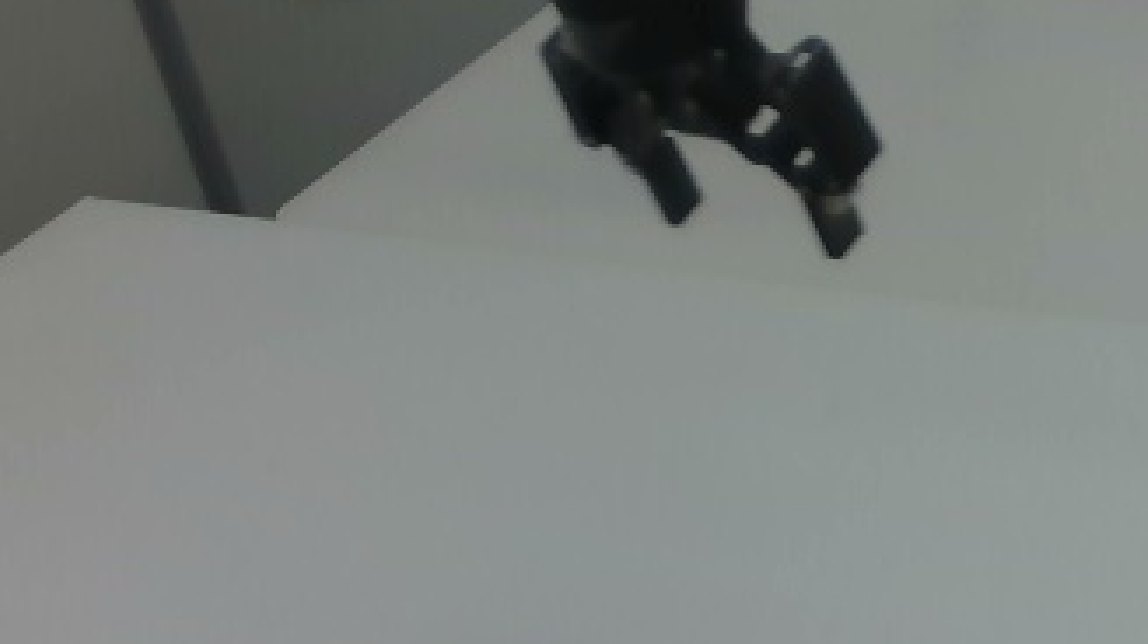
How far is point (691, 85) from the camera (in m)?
0.853
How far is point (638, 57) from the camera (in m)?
0.821
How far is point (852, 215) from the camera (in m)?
0.881
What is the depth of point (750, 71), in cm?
83.8
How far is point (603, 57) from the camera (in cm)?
82.7
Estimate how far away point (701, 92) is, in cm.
85.1
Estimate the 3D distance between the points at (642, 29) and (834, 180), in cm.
9.8
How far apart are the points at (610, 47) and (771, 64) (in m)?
0.063
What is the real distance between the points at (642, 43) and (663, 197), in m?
0.132
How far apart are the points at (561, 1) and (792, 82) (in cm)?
9.4
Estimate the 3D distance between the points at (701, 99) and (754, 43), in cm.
3.1
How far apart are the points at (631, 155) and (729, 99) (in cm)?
8.7
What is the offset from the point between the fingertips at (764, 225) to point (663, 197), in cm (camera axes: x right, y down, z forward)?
-4.5, -1.3, 1.1
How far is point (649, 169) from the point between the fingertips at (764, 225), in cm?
5.6
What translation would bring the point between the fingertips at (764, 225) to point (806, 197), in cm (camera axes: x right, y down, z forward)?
1.7, -0.7, -5.6
